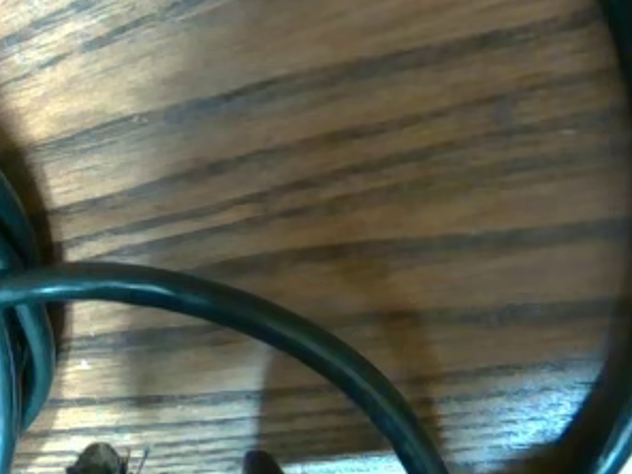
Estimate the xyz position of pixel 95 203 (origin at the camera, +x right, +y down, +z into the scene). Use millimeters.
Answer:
(-31, -5, 93)

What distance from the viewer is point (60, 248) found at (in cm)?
9.7

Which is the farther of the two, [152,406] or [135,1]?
[152,406]

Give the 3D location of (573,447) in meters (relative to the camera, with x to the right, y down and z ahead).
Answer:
(0.031, 0.026, 0.093)

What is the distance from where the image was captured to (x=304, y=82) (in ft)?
0.27

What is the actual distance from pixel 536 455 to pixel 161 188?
0.194 ft

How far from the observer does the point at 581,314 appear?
86 millimetres

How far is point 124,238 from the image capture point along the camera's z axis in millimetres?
94

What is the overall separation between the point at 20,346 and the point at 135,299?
25mm

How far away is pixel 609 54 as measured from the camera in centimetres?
7.6

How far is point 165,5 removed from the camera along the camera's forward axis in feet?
0.27

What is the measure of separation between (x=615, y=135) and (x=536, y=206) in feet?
0.04

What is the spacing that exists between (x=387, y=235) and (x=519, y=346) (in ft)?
0.07

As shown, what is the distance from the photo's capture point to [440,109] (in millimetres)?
80

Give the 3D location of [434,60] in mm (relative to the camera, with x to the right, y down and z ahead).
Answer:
(12, -19, 79)

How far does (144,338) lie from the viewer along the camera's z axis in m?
0.10

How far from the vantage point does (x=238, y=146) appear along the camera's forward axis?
0.283ft

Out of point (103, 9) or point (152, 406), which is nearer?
point (103, 9)

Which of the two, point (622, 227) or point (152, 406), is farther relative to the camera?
point (152, 406)

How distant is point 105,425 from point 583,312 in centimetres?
7.1
